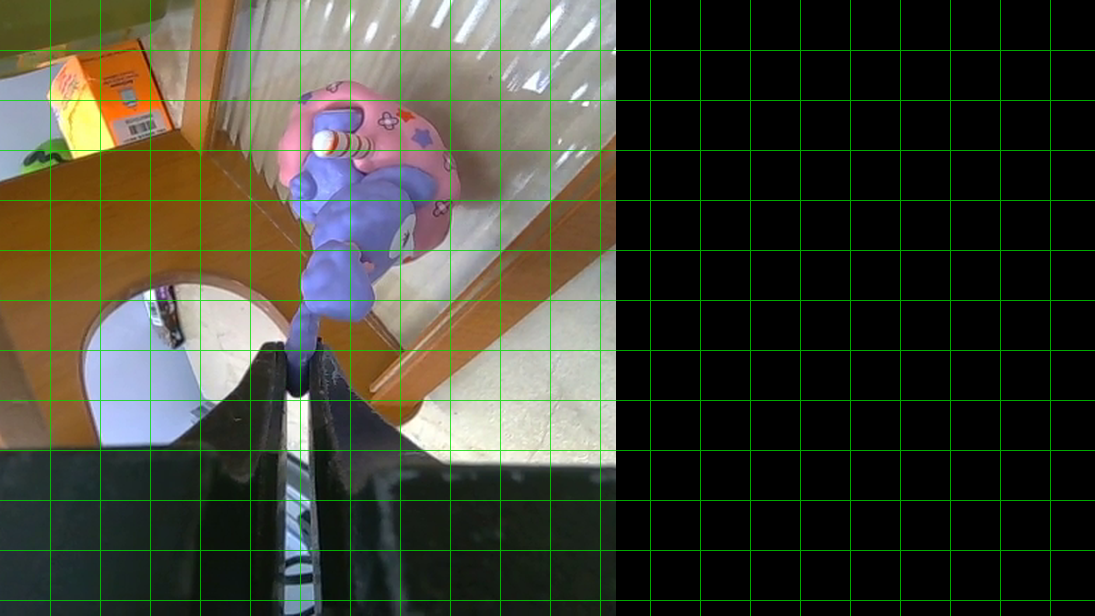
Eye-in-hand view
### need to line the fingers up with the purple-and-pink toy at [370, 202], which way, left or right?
Right.

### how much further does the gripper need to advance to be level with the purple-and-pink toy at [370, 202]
3.1 cm.

